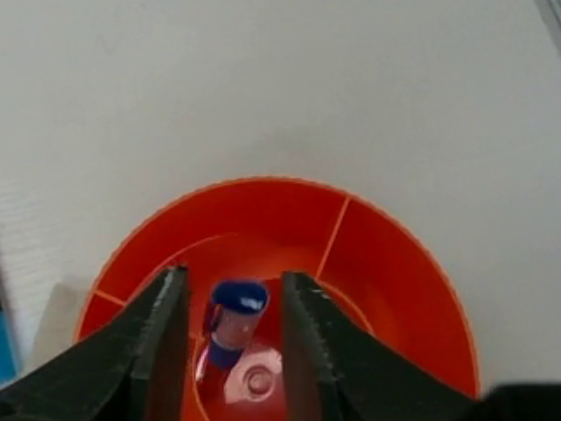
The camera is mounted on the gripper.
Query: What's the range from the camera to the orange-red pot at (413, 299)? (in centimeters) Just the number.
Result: 27.8
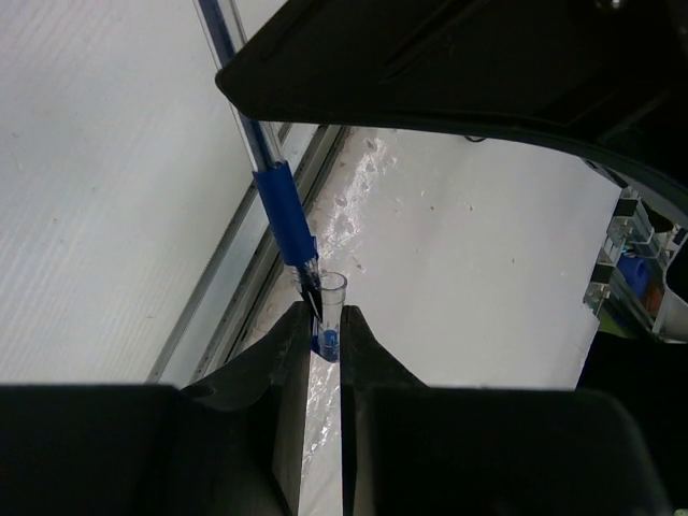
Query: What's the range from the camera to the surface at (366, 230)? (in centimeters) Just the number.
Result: 35.6
